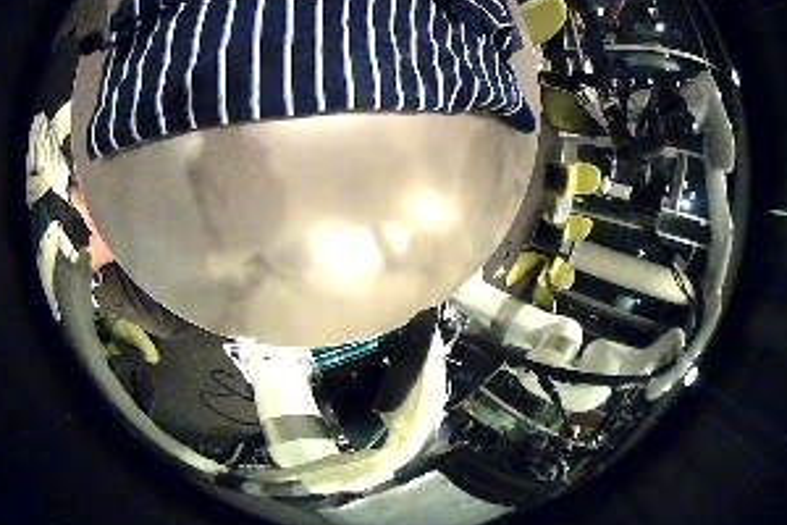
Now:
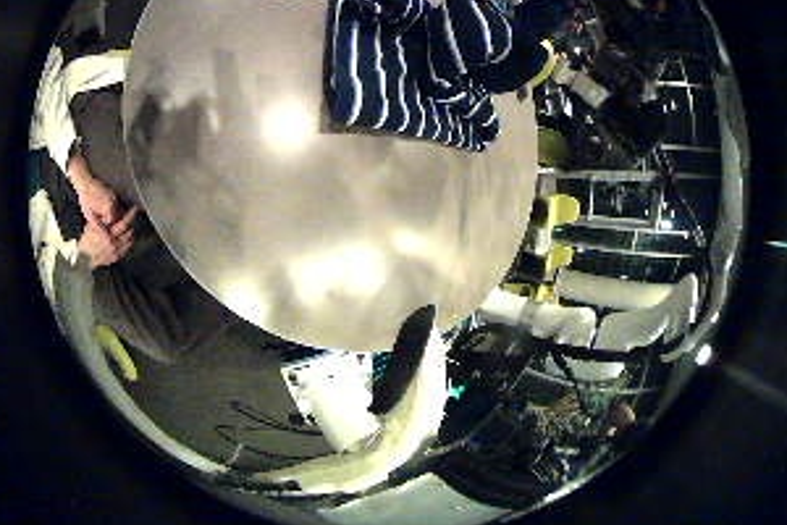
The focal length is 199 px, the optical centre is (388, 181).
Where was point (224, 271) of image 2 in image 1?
[142, 270]
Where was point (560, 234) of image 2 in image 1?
[580, 204]
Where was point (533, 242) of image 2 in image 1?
[552, 211]
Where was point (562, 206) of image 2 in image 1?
[582, 174]
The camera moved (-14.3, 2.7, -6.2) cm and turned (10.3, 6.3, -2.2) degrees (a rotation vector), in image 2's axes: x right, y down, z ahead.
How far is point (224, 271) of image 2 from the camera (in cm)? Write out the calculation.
In image 1: (142, 270)
Lens distortion: too large to triangulate
Depth by eye ≈ 11.1 cm
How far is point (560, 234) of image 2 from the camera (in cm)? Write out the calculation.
In image 1: (580, 204)
Lens distortion: too large to triangulate
Depth by eye ≈ 304.1 cm
